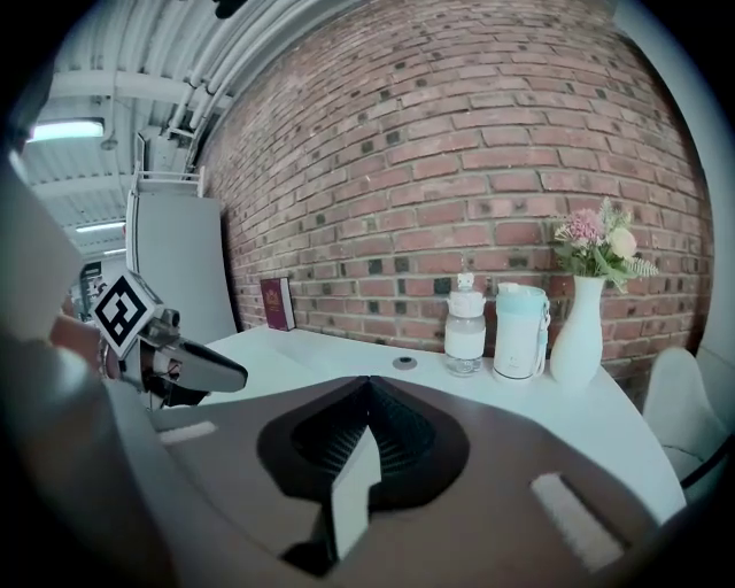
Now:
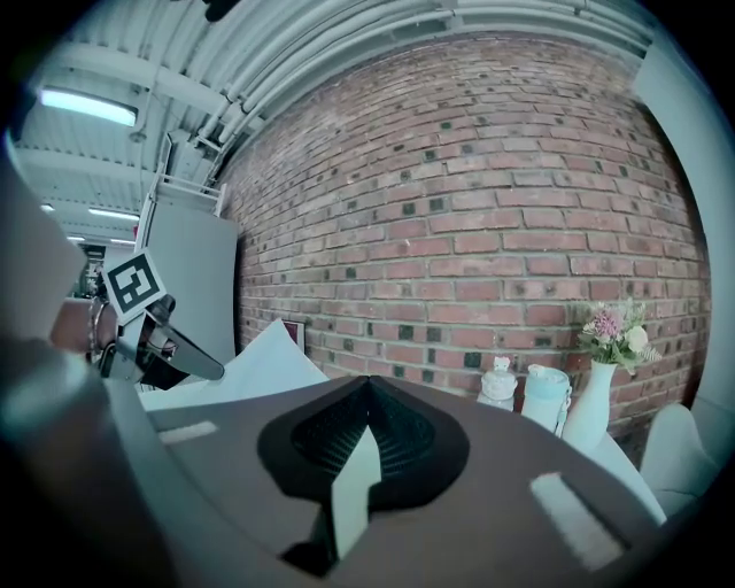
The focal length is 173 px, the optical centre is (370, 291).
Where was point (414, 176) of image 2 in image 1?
[370, 116]
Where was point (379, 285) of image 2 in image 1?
[346, 225]
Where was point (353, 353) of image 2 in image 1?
[331, 295]
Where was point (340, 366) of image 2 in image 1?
[322, 312]
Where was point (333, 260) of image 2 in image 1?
[304, 210]
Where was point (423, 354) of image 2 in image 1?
[393, 286]
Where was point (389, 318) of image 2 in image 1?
[359, 255]
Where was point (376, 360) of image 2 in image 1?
[352, 298]
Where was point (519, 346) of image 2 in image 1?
[491, 268]
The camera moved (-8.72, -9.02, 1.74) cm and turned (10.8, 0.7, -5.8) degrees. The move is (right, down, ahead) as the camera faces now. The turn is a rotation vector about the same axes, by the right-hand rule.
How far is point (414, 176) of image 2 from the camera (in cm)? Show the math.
Match in image 1: (370, 116)
Lens distortion: too large to triangulate
Depth by eye ≈ 45.3 cm
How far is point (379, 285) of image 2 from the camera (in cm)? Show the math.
Match in image 1: (346, 225)
Lens distortion: small
Corrected for the turn = (346, 225) rotated by (-10.8, -0.7, 5.8) degrees = (350, 258)
Disparity in x = 350 - 379 = -29 px
Pixels from centre = 350 - 370 = -20 px
Depth = (focal length · move right - pixels from centre · move ahead) / disparity = (173 · (-8.72) - (-20) · 1.74) / (-29) = (-1508.56 - (-34.8)) / (-29) = -1473.76 / (-29) = 50.8 cm
